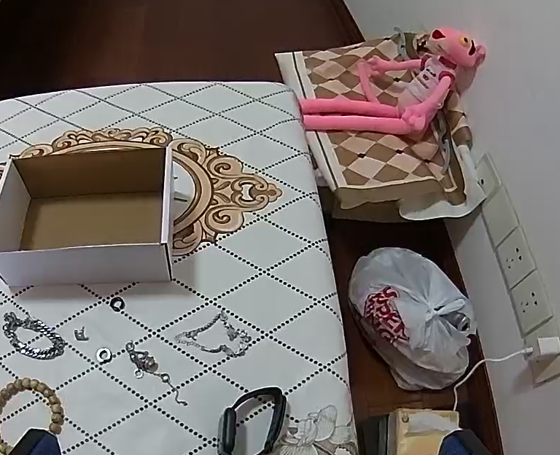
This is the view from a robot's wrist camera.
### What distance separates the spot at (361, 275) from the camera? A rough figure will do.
About 886 mm.

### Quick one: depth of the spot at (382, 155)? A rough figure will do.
About 897 mm.

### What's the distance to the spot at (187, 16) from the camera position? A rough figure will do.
About 1566 mm.

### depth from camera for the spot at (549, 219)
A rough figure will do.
About 654 mm.

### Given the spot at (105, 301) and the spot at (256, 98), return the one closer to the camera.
The spot at (105, 301).

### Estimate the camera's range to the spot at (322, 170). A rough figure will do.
About 868 mm.

